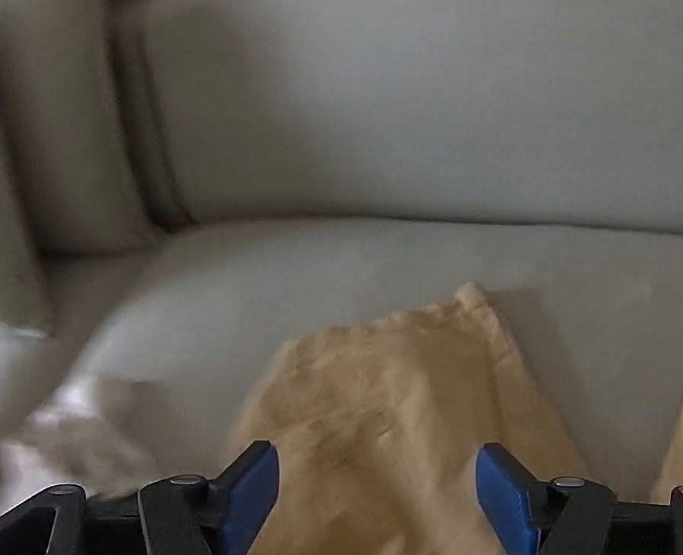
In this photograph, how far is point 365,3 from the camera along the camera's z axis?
0.451 m

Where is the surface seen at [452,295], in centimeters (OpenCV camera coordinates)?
(8.9, 1.4, 45.5)

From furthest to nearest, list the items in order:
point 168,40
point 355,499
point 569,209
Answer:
point 168,40 → point 569,209 → point 355,499

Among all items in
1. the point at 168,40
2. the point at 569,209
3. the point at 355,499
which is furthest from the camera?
the point at 168,40

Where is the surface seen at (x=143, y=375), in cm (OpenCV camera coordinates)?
(-19.2, 9.1, 52.5)

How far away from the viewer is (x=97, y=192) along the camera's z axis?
0.616 meters

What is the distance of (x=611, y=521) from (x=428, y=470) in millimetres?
289

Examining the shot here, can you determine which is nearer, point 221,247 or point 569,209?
point 569,209

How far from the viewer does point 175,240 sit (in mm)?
671

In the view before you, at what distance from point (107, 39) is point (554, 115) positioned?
46.8 cm

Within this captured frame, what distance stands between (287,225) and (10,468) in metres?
0.386

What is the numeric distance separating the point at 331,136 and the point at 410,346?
22.1cm

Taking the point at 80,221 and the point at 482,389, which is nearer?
the point at 482,389

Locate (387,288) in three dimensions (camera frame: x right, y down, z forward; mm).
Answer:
(39, 9, 487)

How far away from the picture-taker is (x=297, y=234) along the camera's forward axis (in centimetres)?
58.7

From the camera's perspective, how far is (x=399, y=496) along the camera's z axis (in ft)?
1.121

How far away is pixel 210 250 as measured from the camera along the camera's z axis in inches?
24.66

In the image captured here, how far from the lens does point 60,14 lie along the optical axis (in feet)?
1.709

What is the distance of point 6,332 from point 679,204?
732 mm

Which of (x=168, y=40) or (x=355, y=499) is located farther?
(x=168, y=40)

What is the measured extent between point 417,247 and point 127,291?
0.345 meters

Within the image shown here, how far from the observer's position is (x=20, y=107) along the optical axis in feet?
1.865

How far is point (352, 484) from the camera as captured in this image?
1.163 ft
